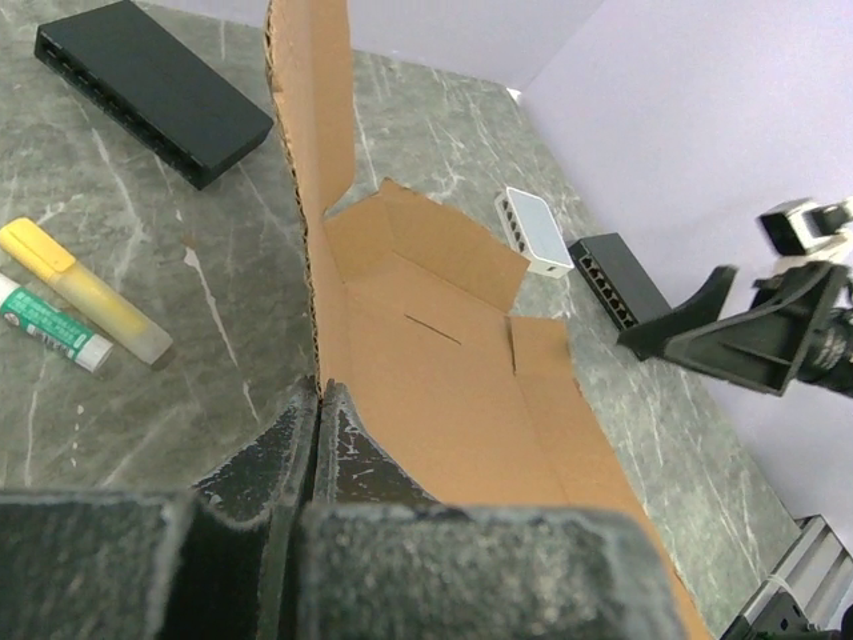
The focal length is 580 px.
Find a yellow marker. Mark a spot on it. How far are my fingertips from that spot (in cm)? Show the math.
Where the fingertips would meet: pixel (325, 391), depth ≈ 14.9 cm
Yellow marker: pixel (27, 243), depth ≈ 33.2 cm
Ahead = object depth − fingertip depth = 33.2 − 14.9 = 18.3 cm
Right of the fingertips ≈ -18.1 cm
Down from the fingertips ≈ -6.4 cm
Total distance = √(ahead² + right² + down²) = √(18.3² + (-18.1)² + (-6.4)²) = 26.5 cm
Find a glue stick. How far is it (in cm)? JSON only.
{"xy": [3, 296], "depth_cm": 30.9}
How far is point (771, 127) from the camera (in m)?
0.68
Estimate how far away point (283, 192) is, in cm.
49.3
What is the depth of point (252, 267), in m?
0.43
